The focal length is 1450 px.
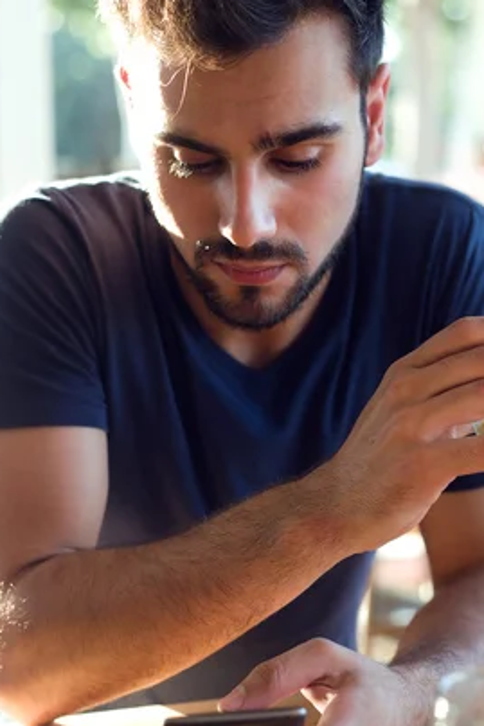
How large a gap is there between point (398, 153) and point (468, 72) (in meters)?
0.33

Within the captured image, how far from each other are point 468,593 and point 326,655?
16.8 inches

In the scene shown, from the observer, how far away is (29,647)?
133cm

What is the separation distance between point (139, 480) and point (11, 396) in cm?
22

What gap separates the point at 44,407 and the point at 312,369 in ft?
1.09

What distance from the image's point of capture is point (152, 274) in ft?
5.40

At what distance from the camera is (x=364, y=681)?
1.15m

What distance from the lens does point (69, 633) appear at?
131 cm

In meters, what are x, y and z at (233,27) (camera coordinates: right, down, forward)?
(-0.01, -0.33, 1.43)

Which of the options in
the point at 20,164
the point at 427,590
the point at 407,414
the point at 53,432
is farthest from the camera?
the point at 427,590

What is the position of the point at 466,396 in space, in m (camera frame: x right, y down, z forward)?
(0.18, 0.03, 1.14)

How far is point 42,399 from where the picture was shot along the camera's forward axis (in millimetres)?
1484

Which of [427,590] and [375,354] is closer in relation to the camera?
[375,354]

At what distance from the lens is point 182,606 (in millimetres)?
1287

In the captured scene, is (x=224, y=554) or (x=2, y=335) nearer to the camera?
(x=224, y=554)

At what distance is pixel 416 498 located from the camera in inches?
48.2

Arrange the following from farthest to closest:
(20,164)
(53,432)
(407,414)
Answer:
(20,164), (53,432), (407,414)

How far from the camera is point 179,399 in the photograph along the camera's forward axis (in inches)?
64.4

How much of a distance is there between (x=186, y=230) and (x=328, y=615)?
1.61 feet

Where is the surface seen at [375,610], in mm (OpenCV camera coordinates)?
(318, 590, 3433)

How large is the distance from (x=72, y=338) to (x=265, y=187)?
273 mm

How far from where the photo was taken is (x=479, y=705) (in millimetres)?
708

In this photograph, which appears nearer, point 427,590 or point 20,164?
point 20,164
